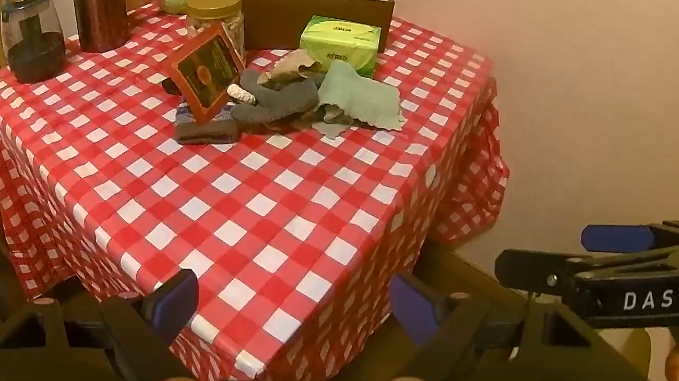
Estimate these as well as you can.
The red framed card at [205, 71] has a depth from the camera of 53.2 centimeters.
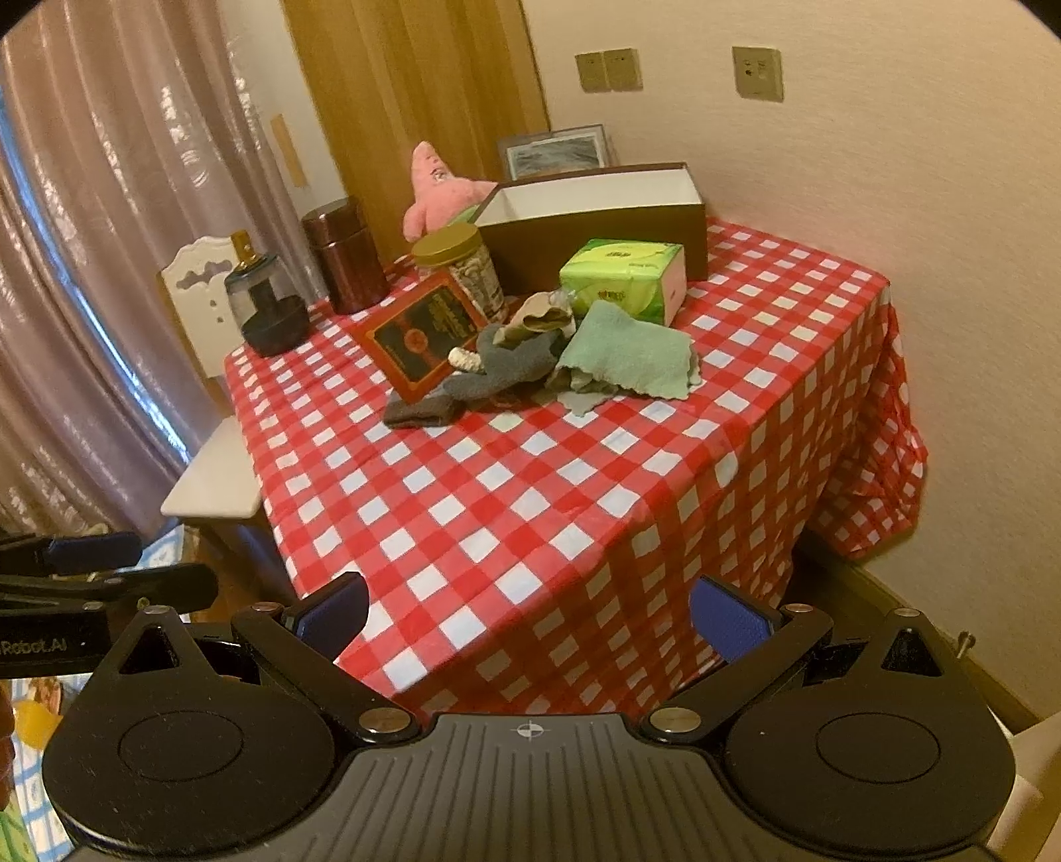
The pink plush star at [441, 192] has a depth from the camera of 81.1 centimeters.
